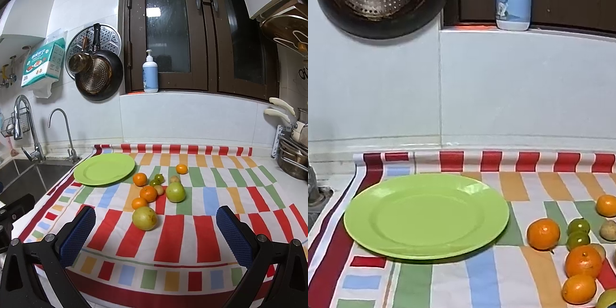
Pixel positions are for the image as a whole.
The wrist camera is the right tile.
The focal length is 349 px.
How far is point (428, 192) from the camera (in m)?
0.536
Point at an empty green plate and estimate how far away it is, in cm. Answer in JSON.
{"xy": [426, 221], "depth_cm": 47.0}
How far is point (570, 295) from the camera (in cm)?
32.7
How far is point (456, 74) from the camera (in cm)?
56.1
